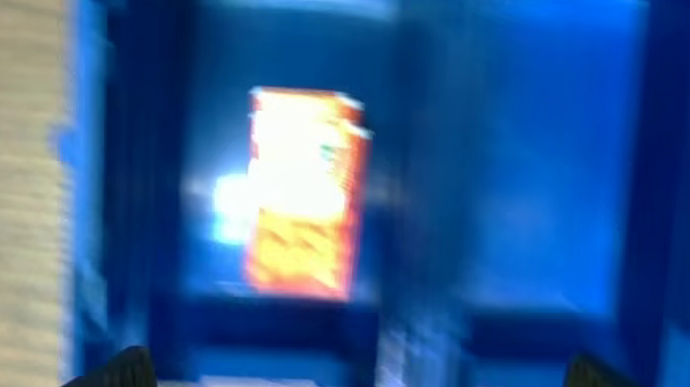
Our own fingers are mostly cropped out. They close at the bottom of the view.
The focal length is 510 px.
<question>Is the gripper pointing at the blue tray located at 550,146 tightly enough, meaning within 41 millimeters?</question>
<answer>No.</answer>
